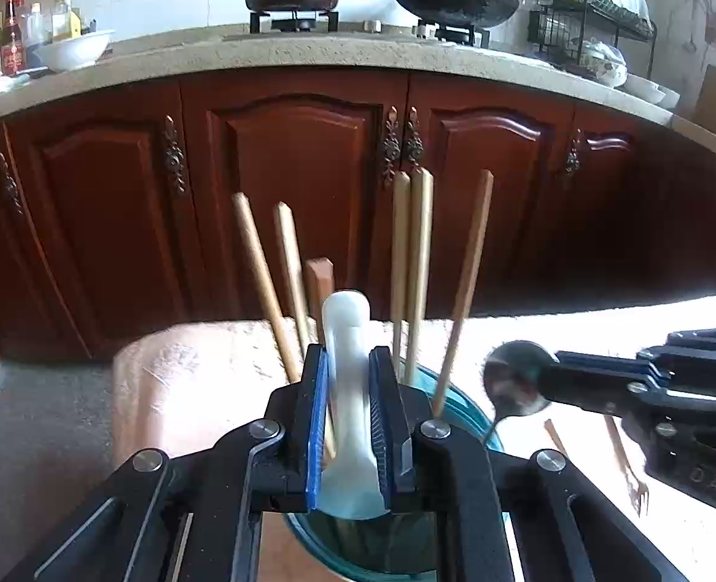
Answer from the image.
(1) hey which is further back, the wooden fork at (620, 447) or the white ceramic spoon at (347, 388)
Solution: the wooden fork
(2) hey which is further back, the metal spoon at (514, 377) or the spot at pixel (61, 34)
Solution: the spot at pixel (61, 34)
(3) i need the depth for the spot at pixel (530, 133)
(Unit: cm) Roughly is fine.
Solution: 69 cm
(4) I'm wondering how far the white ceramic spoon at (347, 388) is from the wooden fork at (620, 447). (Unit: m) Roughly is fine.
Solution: 0.34 m
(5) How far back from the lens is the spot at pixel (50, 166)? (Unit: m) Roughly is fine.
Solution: 0.53 m
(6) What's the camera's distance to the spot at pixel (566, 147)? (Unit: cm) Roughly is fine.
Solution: 73 cm
